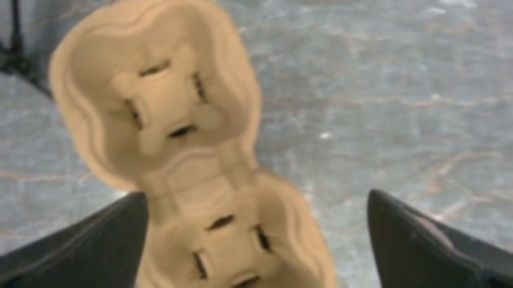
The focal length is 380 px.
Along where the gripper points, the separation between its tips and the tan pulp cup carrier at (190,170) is 47 millimetres.
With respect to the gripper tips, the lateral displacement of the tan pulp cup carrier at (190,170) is 37 millimetres to the left.
